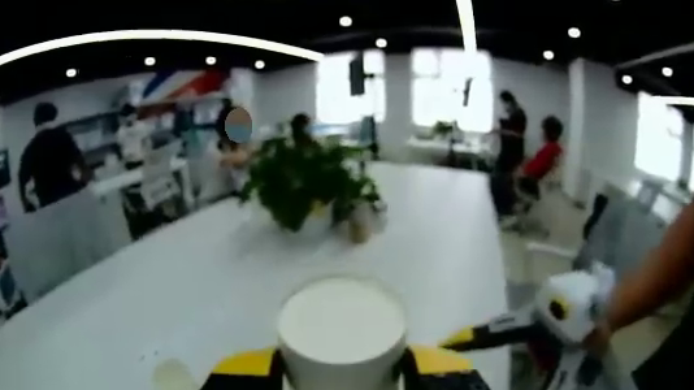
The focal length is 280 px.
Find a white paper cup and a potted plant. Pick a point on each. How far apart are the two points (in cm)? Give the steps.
White paper cup: at (342, 324), depth ~ 9.6 cm
Potted plant: at (304, 178), depth ~ 69.3 cm
Gap in the image plane ~ 18.5 cm
Depth gap = 69.3 - 9.6 = 59.7 cm
Total distance = sqrt(gap in the image plane**2 + depth gap**2) = sqrt(18.5**2 + 59.7**2) = 62.5 cm
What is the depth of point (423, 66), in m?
4.444
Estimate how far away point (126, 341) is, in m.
0.425
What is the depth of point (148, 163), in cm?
220.5
